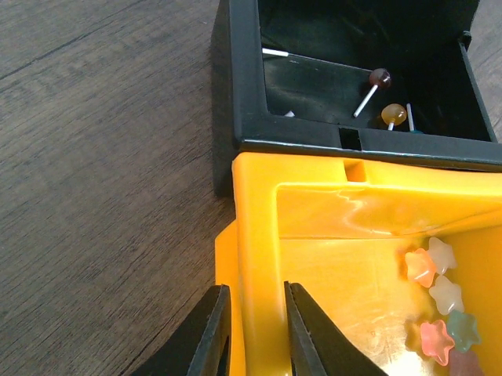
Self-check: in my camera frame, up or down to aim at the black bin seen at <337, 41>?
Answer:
Up
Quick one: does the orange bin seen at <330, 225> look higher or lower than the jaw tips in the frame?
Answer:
Higher
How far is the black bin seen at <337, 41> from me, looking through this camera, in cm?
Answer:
20.1cm
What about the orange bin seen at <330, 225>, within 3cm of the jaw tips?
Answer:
Nope
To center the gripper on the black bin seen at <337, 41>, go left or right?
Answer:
Right
